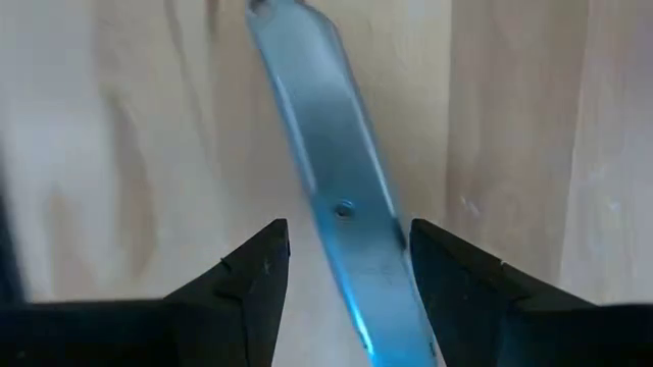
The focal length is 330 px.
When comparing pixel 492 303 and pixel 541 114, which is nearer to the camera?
pixel 492 303

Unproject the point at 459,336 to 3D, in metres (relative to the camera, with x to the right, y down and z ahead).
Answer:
(0.031, 0.035, 0.075)

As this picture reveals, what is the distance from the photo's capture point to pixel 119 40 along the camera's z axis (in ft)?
0.42

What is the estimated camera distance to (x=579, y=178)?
118 millimetres

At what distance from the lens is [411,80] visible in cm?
11.8

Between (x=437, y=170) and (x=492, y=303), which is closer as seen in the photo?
(x=492, y=303)

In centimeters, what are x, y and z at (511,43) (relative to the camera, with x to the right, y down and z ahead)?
(6.4, -4.8, 11.3)

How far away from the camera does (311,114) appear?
0.10 meters

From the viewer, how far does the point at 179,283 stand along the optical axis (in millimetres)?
144

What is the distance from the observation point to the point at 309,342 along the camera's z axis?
14.2 centimetres

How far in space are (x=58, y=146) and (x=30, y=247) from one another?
0.169 feet

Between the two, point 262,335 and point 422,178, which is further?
point 422,178

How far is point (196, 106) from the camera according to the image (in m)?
0.13

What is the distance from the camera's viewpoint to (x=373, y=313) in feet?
0.38

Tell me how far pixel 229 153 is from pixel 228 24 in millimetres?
48

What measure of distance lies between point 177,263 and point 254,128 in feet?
0.23

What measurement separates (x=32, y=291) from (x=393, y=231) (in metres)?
0.17

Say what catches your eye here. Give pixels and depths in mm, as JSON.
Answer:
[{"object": "metal rail", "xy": [342, 204], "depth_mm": 103}]
